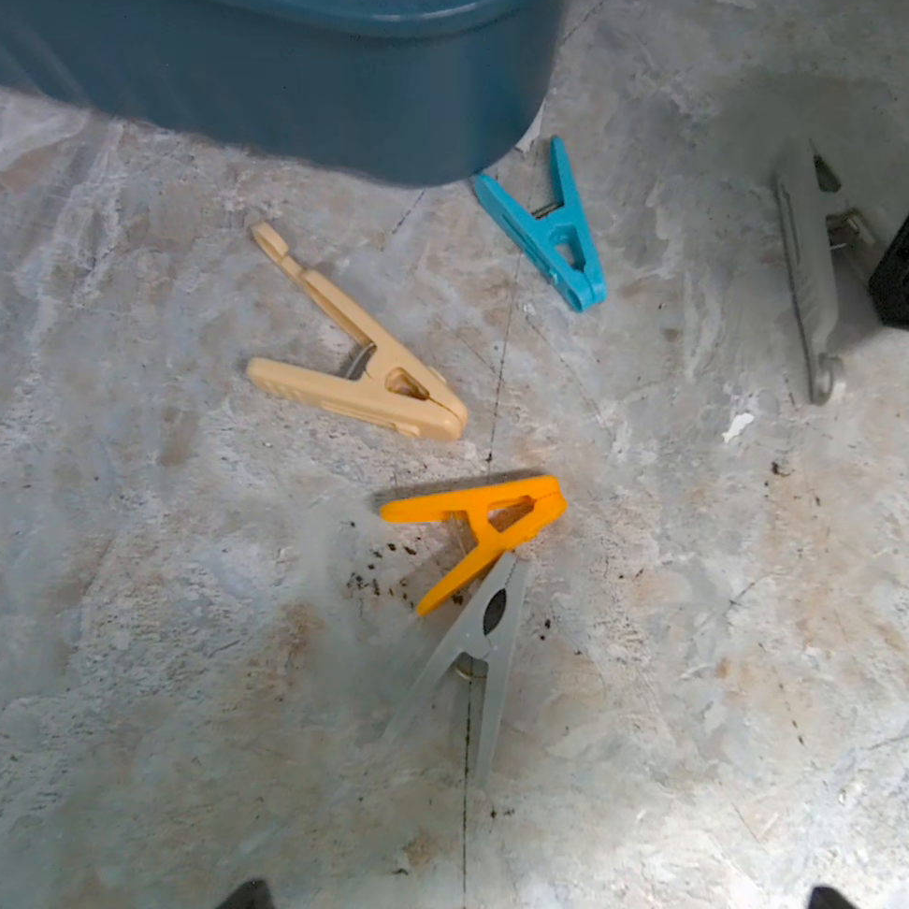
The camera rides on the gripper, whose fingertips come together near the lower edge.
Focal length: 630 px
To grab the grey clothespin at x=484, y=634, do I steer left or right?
left
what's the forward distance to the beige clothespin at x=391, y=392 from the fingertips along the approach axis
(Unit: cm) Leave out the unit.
10.3
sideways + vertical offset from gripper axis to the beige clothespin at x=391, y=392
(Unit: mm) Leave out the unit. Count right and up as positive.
[-39, 46]
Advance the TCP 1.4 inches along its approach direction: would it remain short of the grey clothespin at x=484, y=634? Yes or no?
yes
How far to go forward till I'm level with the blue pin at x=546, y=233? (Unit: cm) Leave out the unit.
13.6
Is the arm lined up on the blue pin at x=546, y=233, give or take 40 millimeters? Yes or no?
no
